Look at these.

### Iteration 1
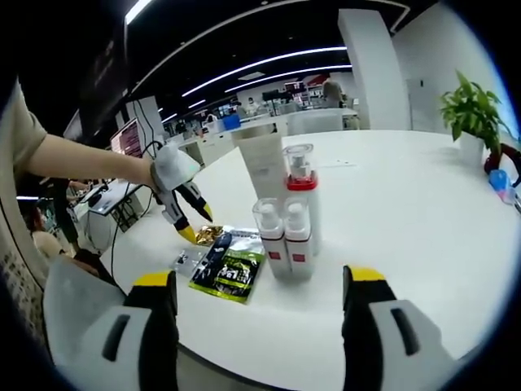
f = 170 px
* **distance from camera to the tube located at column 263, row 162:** 218 millimeters
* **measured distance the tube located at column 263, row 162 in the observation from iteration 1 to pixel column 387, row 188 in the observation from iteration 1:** 335 millimeters

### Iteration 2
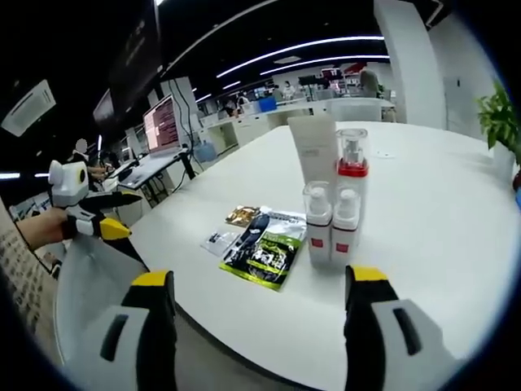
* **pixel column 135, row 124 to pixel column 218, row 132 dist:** 2799 millimeters
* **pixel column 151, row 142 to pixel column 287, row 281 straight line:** 865 millimeters
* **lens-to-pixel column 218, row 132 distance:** 3631 millimeters
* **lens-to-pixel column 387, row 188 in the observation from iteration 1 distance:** 334 millimeters
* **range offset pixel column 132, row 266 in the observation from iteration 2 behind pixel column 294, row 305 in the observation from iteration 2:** 97 millimeters
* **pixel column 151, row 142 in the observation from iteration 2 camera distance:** 717 millimeters
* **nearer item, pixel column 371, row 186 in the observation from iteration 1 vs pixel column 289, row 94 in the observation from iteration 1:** pixel column 371, row 186 in the observation from iteration 1
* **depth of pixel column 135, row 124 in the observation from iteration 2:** 3767 millimeters
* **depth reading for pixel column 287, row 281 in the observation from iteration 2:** 211 millimeters
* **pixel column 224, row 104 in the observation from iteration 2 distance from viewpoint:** 4898 millimeters
